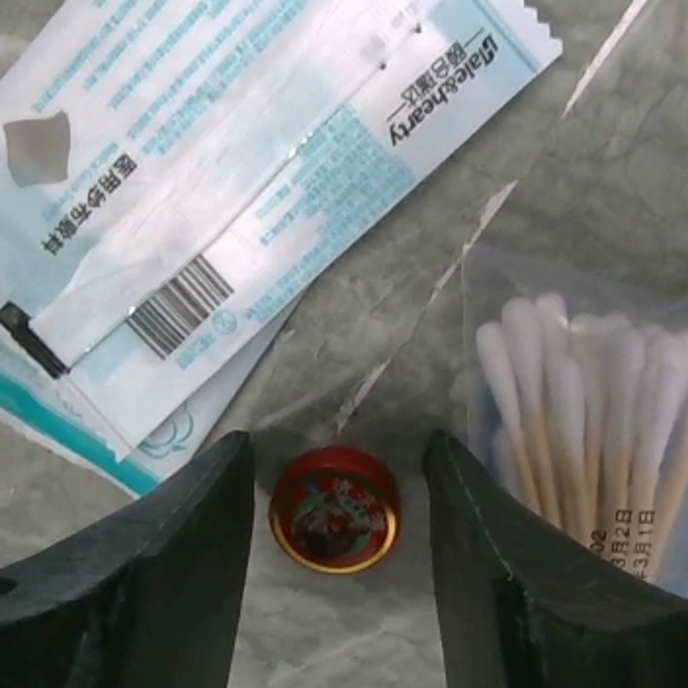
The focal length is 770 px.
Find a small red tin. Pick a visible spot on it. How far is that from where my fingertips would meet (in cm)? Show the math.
Where the fingertips would meet: pixel (338, 451), depth ≈ 14.9 cm
Small red tin: pixel (337, 497), depth ≈ 14.5 cm
Ahead = object depth − fingertip depth = 14.5 − 14.9 = -0.4 cm
Right of the fingertips ≈ 0.0 cm
Down from the fingertips ≈ 0.8 cm
Total distance = √(ahead² + right² + down²) = √((-0.4)² + 0.0² + 0.8²) = 0.9 cm
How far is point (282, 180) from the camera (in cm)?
12.6
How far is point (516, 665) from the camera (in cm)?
6.4
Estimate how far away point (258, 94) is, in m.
0.12
